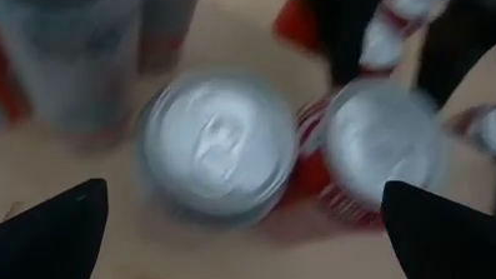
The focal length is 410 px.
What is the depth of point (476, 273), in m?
0.075
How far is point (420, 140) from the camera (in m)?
0.164
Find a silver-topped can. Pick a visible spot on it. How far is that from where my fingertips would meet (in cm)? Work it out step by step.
Where the fingertips would meet: at (250, 200), depth ≈ 11.0 cm
Silver-topped can: at (216, 120), depth ≈ 14.9 cm
Ahead = object depth − fingertip depth = 14.9 − 11.0 = 3.9 cm
Right of the fingertips ≈ -0.9 cm
Down from the fingertips ≈ -2.2 cm
Total distance = √(ahead² + right² + down²) = √(3.9² + (-0.9)² + (-2.2)²) = 4.6 cm
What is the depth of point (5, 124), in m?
0.236
